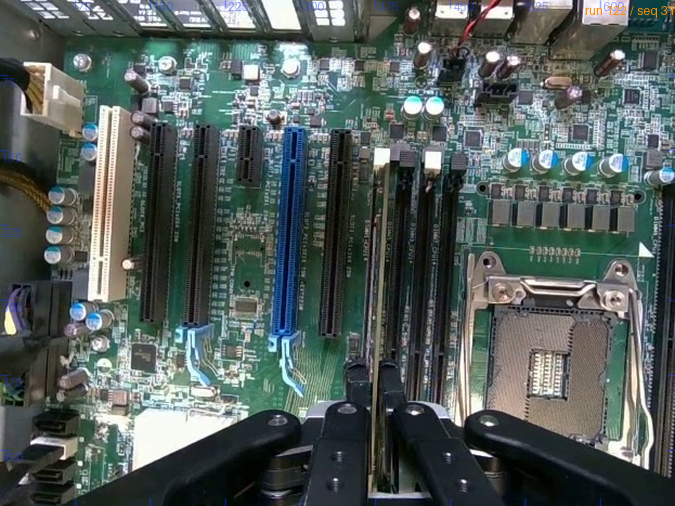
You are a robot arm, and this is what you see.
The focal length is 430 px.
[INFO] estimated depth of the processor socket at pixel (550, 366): 18.2 cm
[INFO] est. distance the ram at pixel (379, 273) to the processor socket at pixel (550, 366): 8.6 cm
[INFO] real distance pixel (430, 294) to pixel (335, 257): 4.5 cm
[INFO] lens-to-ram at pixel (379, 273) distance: 17.4 cm
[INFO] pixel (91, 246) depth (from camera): 18.4 cm
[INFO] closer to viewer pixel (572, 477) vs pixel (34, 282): pixel (572, 477)
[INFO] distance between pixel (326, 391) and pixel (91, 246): 12.1 cm
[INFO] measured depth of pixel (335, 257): 18.7 cm
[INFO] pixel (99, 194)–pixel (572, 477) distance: 19.4 cm
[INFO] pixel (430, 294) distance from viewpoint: 18.6 cm
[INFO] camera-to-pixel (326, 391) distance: 19.1 cm
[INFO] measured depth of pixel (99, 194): 18.4 cm
